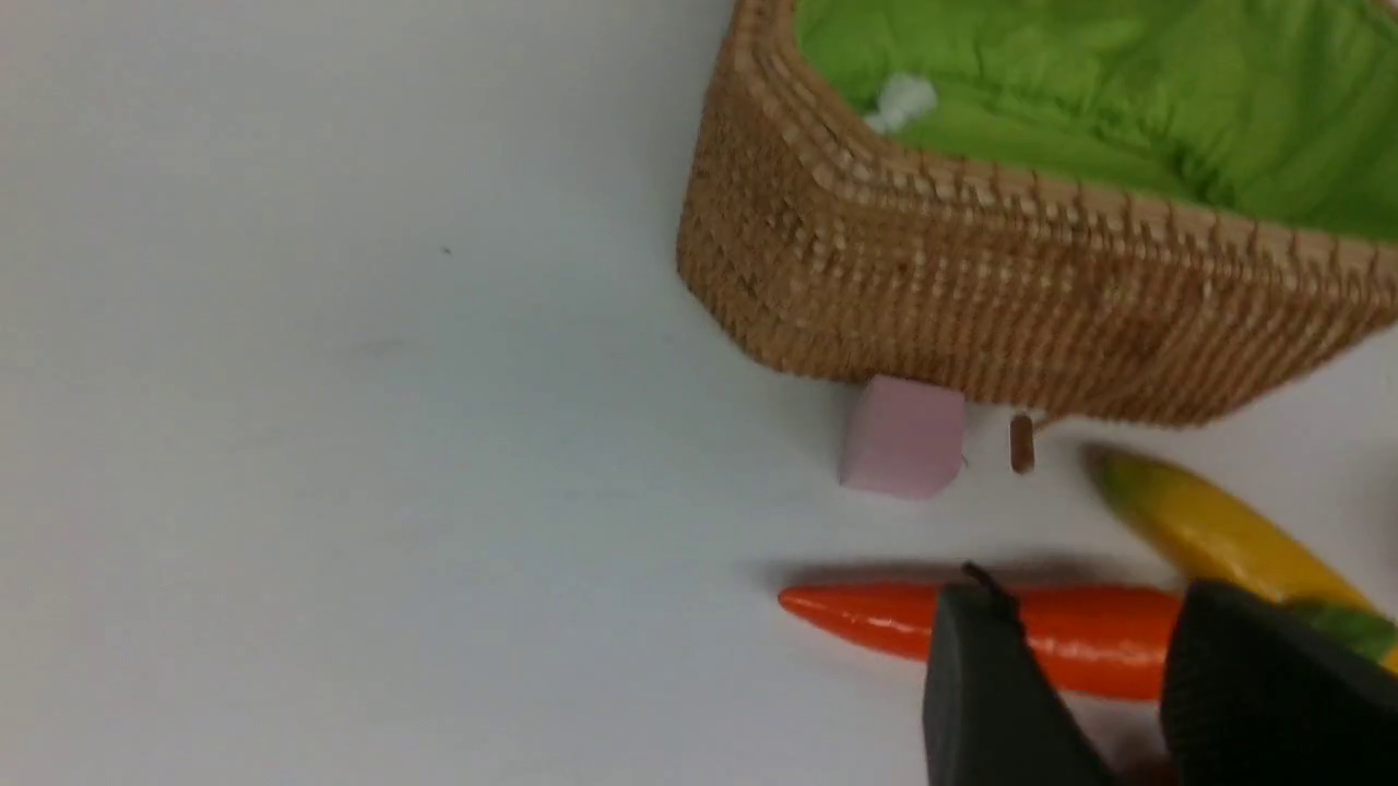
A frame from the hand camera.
the pink cube near (x=900, y=460) - width	1.6 inches.
lens-to-pink cube near (x=900, y=460) distance	13.7 inches.
the basket near (x=1061, y=296) camera depth	12.7 inches.
